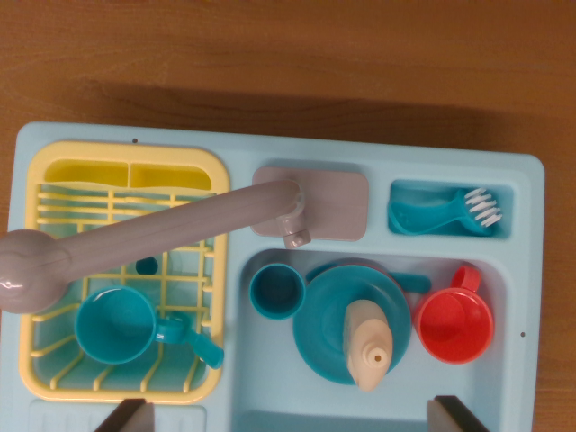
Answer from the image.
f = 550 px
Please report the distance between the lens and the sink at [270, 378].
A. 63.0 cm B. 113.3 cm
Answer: A. 63.0 cm
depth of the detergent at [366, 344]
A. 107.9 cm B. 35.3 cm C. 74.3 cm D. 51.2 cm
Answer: D. 51.2 cm
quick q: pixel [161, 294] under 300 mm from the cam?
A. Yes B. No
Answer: B. No
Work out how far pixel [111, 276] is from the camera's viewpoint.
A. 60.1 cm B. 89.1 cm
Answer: A. 60.1 cm
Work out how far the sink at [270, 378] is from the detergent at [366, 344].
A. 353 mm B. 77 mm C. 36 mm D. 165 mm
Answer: D. 165 mm
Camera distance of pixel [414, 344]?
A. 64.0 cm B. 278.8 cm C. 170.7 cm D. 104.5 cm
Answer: A. 64.0 cm
